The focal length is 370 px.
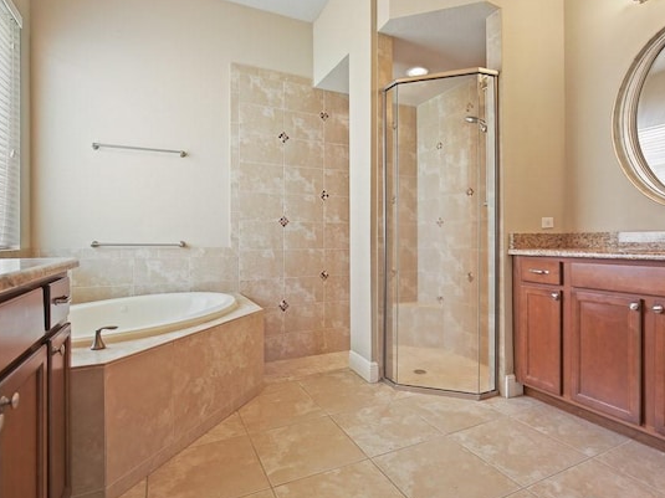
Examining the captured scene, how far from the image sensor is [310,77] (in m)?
3.14

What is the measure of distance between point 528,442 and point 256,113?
2.77m

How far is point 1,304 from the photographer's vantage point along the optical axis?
75 centimetres

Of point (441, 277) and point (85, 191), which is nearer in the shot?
point (85, 191)

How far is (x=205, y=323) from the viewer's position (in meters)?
1.94

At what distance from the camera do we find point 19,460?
833mm

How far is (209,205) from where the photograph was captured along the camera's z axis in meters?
2.84

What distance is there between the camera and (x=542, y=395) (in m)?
2.12

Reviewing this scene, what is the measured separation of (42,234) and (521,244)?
2.99 m

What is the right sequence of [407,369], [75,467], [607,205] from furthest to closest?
[407,369] → [607,205] → [75,467]

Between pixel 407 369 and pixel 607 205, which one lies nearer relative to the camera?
pixel 607 205

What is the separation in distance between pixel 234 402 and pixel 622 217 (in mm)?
2437

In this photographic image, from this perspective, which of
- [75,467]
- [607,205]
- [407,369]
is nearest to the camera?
[75,467]

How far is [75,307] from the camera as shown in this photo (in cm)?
232

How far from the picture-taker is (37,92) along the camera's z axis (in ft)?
7.83

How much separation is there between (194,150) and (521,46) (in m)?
2.30

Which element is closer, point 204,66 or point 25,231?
point 25,231

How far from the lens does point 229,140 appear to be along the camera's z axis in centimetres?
289

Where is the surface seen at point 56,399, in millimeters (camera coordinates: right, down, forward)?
(-798, 435, 1100)

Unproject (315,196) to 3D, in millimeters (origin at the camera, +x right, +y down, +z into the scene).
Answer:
(-145, -443, 3150)

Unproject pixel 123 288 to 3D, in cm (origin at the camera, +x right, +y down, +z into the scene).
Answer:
(-144, 27, 261)

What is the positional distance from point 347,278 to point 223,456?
1.87 m

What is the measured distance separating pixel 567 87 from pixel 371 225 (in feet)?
5.05
